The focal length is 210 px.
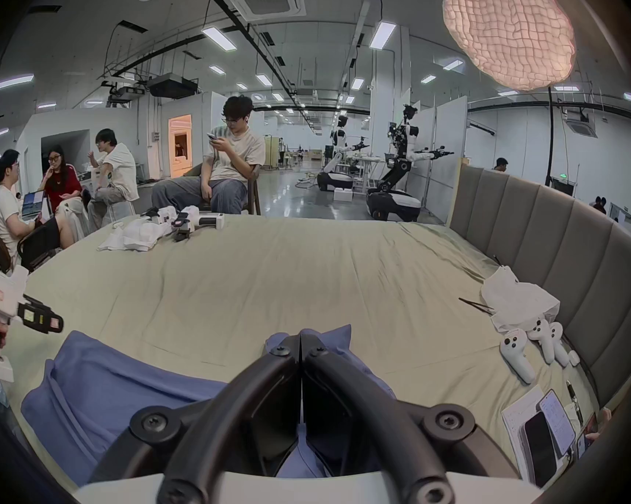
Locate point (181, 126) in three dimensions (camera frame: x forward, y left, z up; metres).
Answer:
(5.419, 4.662, 4.385)

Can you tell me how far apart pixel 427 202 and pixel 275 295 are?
338.7cm

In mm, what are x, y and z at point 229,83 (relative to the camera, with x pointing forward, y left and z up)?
(5451, 3034, 6056)

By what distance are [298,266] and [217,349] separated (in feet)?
1.067

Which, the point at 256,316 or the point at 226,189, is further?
the point at 226,189

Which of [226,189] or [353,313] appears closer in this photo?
[353,313]

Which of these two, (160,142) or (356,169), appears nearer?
(356,169)

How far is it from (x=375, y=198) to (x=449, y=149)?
1.324 metres

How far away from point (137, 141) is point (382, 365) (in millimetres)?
8559

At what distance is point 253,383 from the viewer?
0.208ft

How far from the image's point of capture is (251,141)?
1396 millimetres

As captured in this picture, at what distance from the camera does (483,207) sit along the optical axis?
0.703m

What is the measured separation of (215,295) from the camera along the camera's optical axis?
0.444m

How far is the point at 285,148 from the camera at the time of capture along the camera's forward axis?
6590 millimetres

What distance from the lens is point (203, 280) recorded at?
48.9cm

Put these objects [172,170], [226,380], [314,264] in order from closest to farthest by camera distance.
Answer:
[226,380], [314,264], [172,170]

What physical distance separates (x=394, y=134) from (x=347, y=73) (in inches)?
212.90

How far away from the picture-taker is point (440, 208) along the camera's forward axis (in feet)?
8.738

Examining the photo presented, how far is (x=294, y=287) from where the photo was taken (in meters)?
0.500

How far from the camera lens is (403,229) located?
0.926 metres

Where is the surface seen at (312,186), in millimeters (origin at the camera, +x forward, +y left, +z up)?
(4405, 70, 1419)

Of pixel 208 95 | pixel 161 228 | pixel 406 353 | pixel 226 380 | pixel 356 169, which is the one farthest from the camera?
pixel 208 95

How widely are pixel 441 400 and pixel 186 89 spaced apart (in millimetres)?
8178
